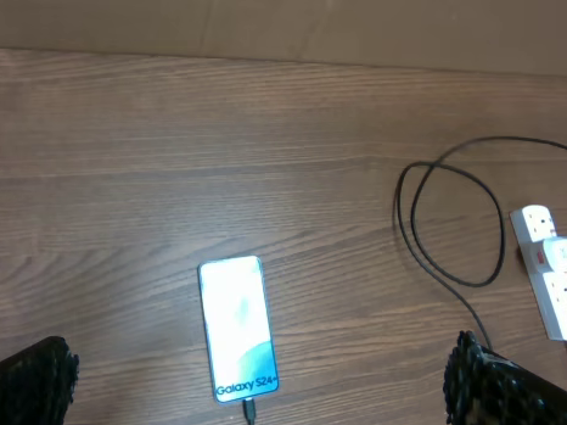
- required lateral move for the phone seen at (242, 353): left
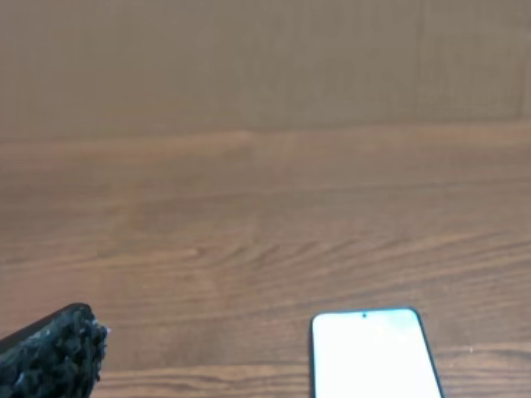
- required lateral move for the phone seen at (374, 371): right
